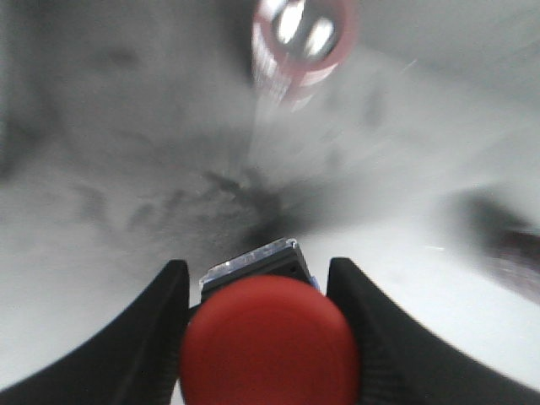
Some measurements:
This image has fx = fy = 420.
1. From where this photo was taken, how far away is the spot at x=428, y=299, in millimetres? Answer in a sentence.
The spot at x=428, y=299 sits 186 mm from the camera.
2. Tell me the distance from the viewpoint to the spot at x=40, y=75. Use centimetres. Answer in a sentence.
The spot at x=40, y=75 is at a depth of 17.9 cm.
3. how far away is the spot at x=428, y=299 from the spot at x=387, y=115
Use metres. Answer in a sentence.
From the spot at x=387, y=115 to the spot at x=428, y=299 it is 0.084 m.
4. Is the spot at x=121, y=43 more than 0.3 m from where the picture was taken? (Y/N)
N
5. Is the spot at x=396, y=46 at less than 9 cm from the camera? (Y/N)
N
